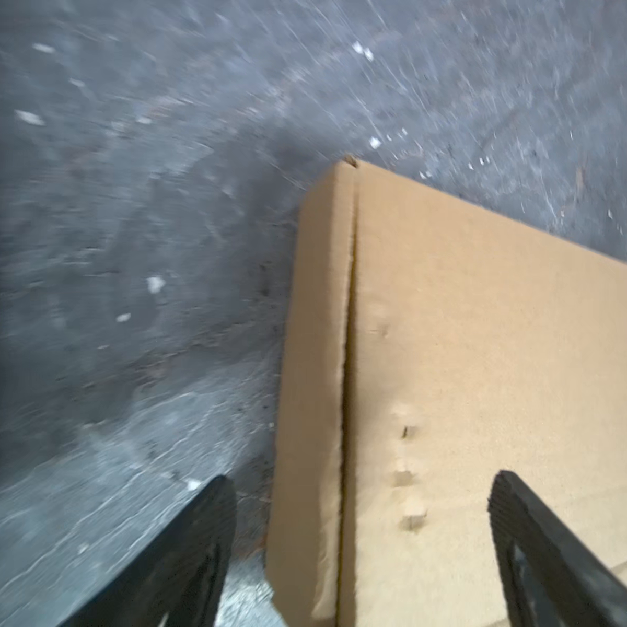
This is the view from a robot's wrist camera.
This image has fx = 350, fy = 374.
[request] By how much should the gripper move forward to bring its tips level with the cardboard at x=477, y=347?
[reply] Roughly 6.8cm.
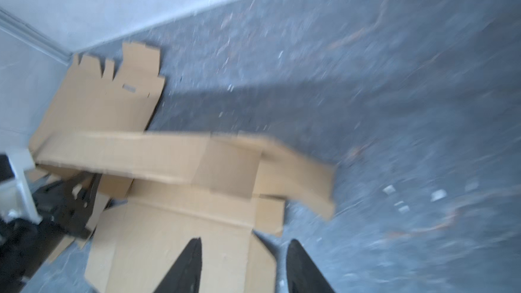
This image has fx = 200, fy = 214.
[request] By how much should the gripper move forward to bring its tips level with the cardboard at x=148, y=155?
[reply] Roughly 11.2cm.
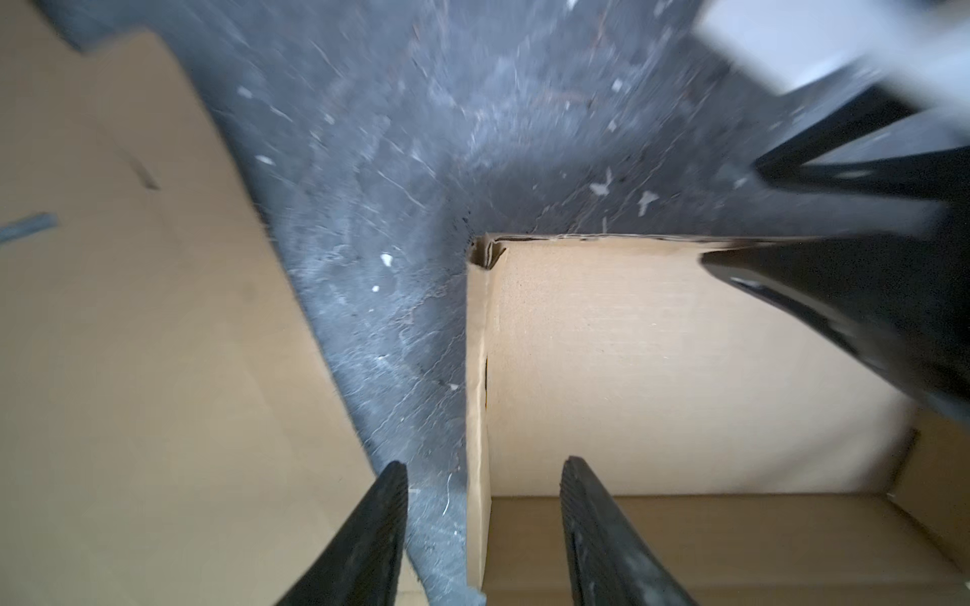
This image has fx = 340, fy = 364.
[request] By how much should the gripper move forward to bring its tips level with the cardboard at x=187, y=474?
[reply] Roughly 7.9cm.
